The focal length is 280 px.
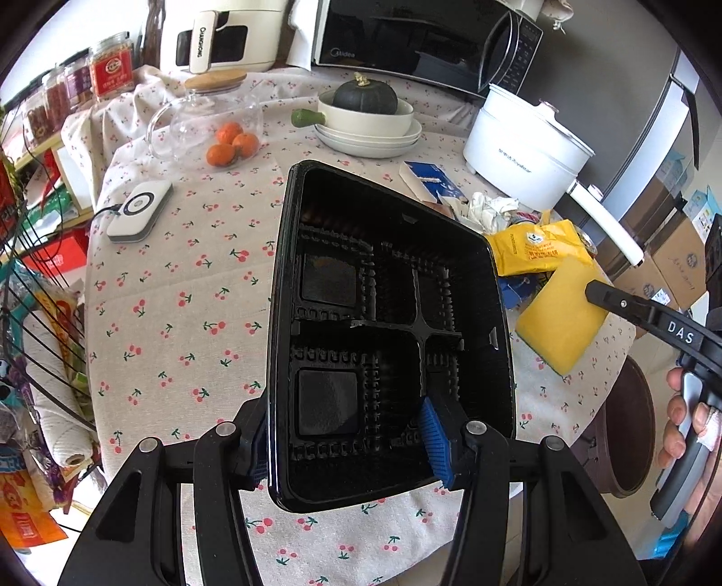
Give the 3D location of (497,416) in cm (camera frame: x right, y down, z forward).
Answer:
(7.0, 5.4, 11.3)

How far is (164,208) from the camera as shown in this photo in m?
0.254

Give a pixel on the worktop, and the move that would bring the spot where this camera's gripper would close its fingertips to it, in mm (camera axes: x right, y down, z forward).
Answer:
(181,316), offset (-141, -25, 65)

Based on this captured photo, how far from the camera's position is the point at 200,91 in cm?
22.2

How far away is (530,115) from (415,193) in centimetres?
24.9

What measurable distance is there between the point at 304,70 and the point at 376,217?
435 millimetres

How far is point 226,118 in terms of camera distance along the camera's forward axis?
0.943ft

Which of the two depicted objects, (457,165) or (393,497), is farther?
(457,165)

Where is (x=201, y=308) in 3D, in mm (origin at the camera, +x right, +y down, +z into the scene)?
(-125, 3, 204)

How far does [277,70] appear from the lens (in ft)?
1.093

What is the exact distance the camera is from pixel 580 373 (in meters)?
0.230

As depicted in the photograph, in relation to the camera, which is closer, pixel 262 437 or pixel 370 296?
pixel 262 437

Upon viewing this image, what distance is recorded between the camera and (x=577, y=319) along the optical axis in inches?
7.48

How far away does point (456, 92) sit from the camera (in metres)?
0.451

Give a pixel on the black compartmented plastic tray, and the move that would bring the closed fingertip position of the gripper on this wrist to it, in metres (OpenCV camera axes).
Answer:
(388,334), offset (0.014, -0.023, -0.027)

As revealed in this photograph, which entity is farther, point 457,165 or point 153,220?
point 457,165

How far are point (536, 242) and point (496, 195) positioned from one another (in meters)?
0.221

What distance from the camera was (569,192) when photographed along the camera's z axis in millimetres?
370

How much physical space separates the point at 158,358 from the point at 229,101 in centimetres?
32.1
